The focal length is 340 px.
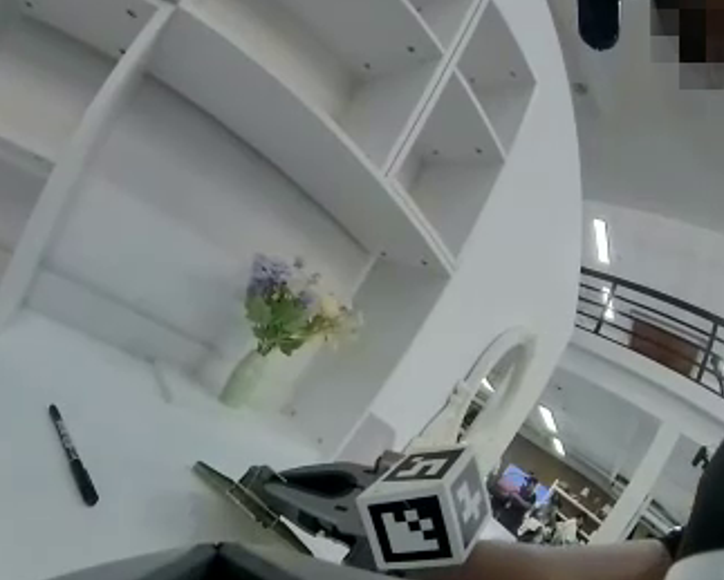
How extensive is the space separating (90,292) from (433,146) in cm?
90.2

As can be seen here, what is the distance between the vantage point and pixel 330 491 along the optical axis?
12.16 inches

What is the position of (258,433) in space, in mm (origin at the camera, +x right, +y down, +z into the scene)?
(-187, 276, 596)

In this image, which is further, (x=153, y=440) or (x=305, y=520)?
(x=153, y=440)

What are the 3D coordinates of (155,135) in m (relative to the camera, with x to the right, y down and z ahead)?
(-0.356, -0.319, 0.563)

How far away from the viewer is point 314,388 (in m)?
0.852

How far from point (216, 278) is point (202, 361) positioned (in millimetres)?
192

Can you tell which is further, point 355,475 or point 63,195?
point 63,195

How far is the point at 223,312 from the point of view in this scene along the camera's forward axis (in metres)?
0.712

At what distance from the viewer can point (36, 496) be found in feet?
0.432

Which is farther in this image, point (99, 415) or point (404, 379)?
point (404, 379)

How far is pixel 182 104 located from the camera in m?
0.588

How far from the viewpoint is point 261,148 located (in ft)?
2.270

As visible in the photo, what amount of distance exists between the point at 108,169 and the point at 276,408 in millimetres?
689

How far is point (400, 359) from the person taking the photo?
2.521 feet

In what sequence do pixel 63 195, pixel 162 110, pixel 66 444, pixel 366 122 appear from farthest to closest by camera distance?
pixel 366 122 > pixel 162 110 > pixel 63 195 > pixel 66 444

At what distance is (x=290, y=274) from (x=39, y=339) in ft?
1.383

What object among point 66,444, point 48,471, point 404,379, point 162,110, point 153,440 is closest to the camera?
point 48,471

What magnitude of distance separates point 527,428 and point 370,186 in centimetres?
647.9

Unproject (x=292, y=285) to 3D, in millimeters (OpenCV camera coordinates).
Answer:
(-112, -10, 566)

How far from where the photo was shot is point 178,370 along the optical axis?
63.0 centimetres

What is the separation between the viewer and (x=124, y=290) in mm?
557

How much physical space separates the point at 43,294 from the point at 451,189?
94.9 cm
